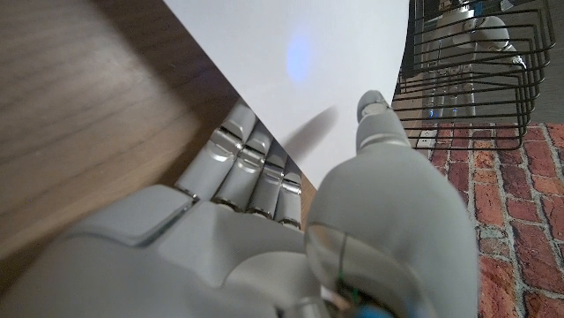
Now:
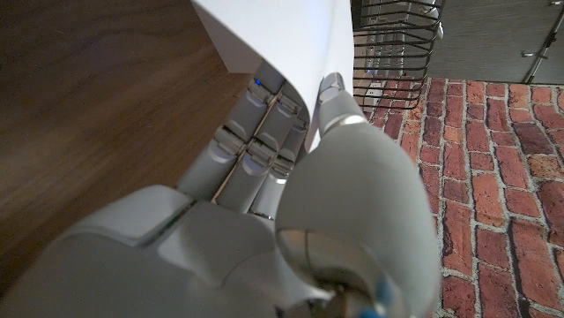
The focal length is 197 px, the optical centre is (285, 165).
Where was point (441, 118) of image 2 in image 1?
[522, 166]
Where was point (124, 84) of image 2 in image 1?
[216, 118]
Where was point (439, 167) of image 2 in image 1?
[543, 227]
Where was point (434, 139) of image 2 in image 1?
[521, 190]
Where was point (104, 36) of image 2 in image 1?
[206, 71]
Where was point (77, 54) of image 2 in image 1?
[182, 86]
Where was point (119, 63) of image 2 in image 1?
[215, 97]
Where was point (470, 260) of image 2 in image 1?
out of view
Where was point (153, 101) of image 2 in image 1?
hidden
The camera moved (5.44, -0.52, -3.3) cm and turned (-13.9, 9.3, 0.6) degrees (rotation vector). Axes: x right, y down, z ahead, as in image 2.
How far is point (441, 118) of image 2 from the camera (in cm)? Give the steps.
Match in image 1: (522, 166)
Lens distortion: small
With the camera's turn undone = (522, 166) rotated by (13.9, -9.3, -0.6) degrees = (461, 119)
Shift in x = 461 − 441 = 20 px
Pixels from centre = 461 − 285 = 176 px
Depth = (focal length × move right − pixels from centre × move ahead) / shift = (197 × 5.44 − 176 × (-3.3)) / 20 = (1071.68 − (-580.8)) / 20 = 1652.48 / 20 = 82.6 cm
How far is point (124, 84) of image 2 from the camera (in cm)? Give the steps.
Match in image 1: (216, 118)
Lens distortion: small, but non-square pixels can throw off triangulation
Depth by eye ≈ 15.8 cm
